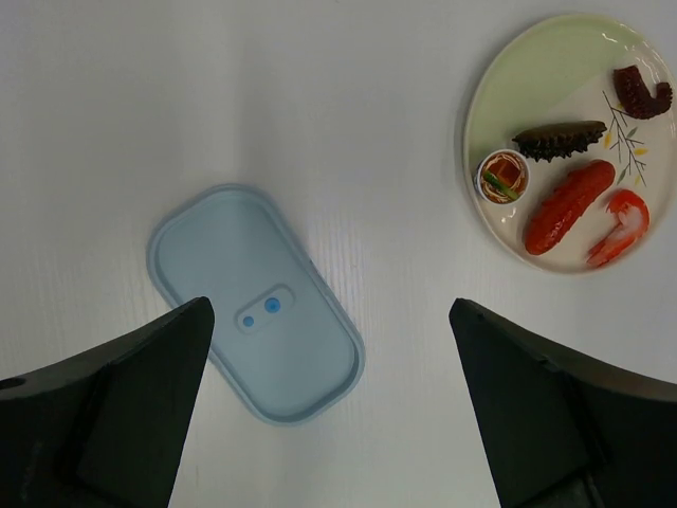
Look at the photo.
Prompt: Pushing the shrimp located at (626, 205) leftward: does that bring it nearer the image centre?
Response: yes

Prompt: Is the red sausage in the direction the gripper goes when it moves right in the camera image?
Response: yes

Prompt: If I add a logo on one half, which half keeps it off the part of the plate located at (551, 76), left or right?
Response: left

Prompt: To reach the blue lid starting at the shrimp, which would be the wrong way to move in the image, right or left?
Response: right

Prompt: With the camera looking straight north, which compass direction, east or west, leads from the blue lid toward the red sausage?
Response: east

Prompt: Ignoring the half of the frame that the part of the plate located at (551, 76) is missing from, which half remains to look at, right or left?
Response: right

